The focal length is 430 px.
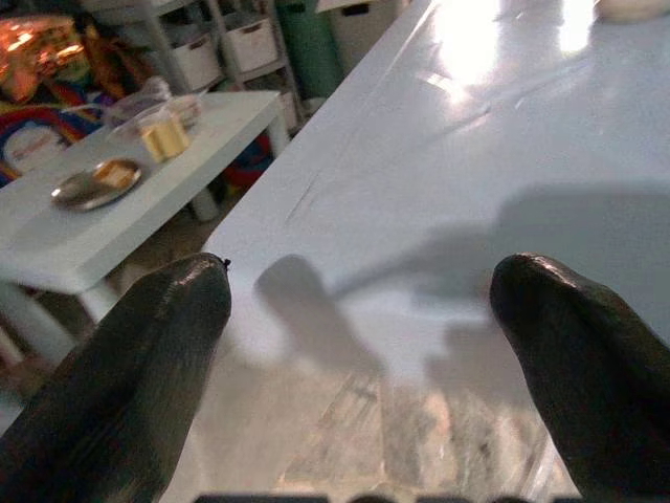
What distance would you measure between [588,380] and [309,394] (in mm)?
915

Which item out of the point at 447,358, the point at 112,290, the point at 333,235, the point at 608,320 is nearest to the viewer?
the point at 608,320

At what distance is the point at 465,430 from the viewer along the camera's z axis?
0.829 meters

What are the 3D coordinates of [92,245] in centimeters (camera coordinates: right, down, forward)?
(-41.3, -1.1, 71.6)

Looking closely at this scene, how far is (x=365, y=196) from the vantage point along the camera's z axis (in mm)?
167

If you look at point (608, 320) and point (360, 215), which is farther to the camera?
point (360, 215)

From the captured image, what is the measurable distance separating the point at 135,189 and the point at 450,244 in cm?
84.6

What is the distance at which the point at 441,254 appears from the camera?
0.439 feet

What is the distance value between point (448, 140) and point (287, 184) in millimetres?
77

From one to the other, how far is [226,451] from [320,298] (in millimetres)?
855

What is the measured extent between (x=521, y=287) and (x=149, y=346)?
7.3 cm

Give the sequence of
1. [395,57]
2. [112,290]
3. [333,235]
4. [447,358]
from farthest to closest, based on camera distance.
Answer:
[112,290] → [395,57] → [333,235] → [447,358]

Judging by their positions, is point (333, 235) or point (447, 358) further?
point (333, 235)

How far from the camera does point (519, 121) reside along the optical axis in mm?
198

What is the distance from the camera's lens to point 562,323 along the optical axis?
77 millimetres

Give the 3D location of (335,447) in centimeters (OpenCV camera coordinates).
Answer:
(-0.4, 38.6, 83.9)

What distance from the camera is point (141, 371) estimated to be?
0.203 ft

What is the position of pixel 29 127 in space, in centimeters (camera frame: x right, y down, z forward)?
(-85.3, -34.7, 117.4)

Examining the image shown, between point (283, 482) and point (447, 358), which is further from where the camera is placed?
point (283, 482)

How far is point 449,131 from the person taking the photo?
20.1cm

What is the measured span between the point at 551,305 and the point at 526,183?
0.293ft

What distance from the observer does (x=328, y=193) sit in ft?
0.564

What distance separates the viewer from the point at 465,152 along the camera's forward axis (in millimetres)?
184
